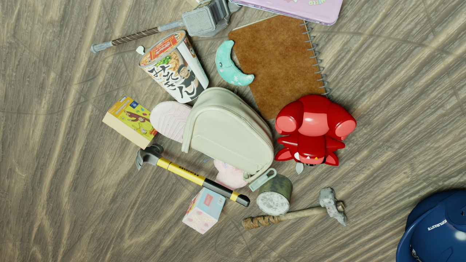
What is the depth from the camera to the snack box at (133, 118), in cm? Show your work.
Edge pixels: (111, 106), (154, 136)
True size across the line of sight ≈ 13.6 cm
Apparent size = √((154 − 111)² + (136 − 106)²) = 52 px
Focal length ≈ 330 px
Depth = focal length × true size ÷ apparent size = 330 × 13.6 ÷ 52 = 86.3 cm
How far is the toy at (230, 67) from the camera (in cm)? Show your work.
Edge pixels: (222, 42), (247, 85)
True size across the line of sight ≈ 10.8 cm
Apparent size = √((247 − 222)² + (85 − 42)²) = 50 px
Depth = focal length × true size ÷ apparent size = 330 × 10.8 ÷ 50 = 71.3 cm
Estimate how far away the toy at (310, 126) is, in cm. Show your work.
Edge pixels: (274, 125), (356, 125)
True size across the line of sight ≈ 17.9 cm
Apparent size = 356 − 274 = 82 px
Depth = focal length × true size ÷ apparent size = 330 × 17.9 ÷ 82 = 72.0 cm
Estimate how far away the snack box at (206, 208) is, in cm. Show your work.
Edge pixels: (214, 192), (195, 230)
True size across the line of sight ≈ 12.9 cm
Apparent size = √((214 − 195)² + (230 − 192)²) = 42 px
Depth = focal length × true size ÷ apparent size = 330 × 12.9 ÷ 42 = 101.4 cm
